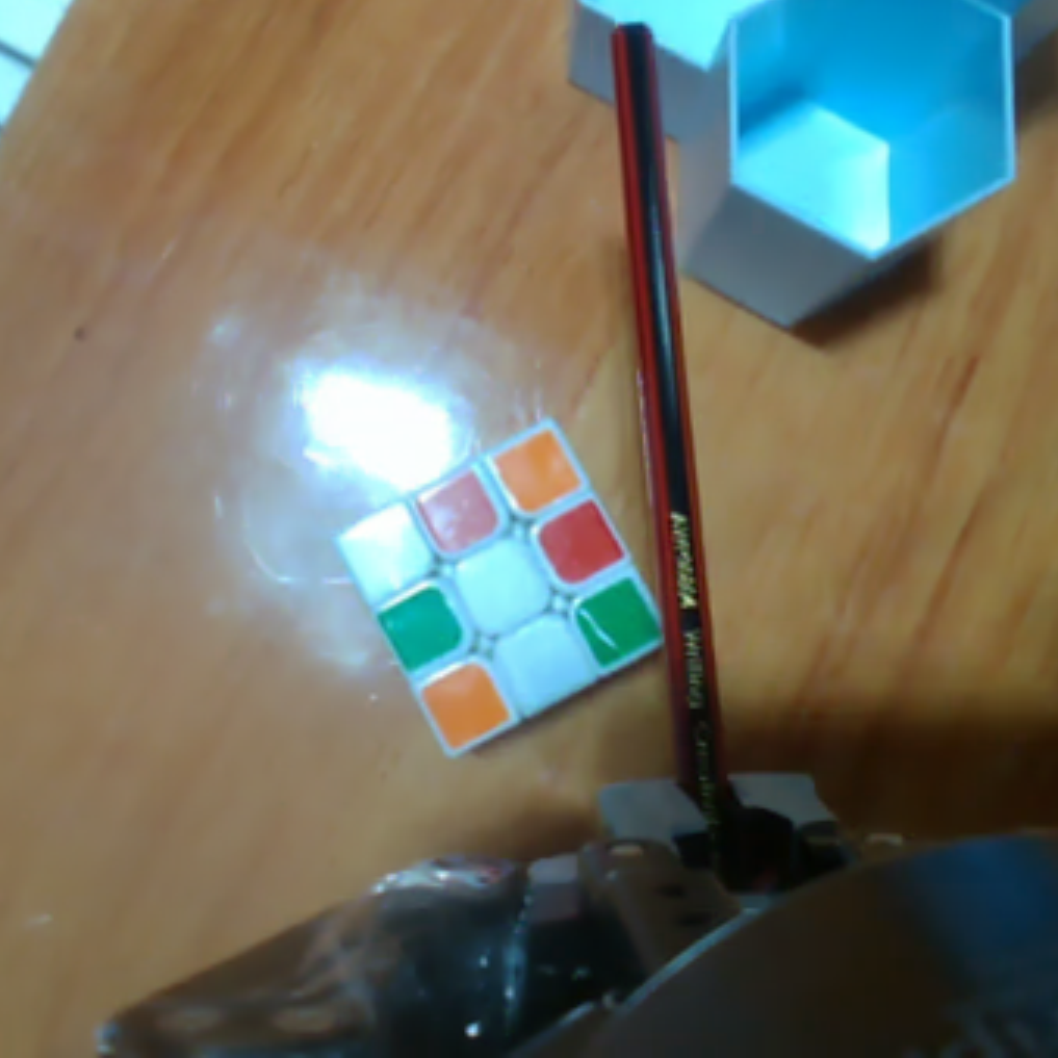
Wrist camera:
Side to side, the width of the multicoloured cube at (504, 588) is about 2.1 inches.
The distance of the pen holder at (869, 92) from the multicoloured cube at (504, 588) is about 5.9 inches.
